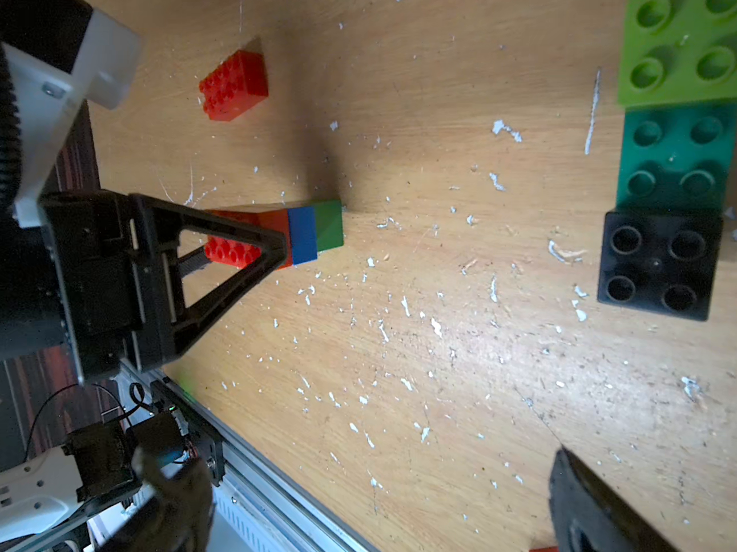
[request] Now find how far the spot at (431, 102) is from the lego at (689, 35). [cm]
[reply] 11.7 centimeters
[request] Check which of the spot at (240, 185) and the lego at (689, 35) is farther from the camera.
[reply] the spot at (240, 185)
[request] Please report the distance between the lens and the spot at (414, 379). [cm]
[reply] 25.6 centimeters
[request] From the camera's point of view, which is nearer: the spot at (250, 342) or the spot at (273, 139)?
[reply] the spot at (273, 139)
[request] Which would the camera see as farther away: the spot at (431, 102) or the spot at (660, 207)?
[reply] the spot at (431, 102)
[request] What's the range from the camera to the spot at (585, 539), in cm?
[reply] 8.3 centimeters
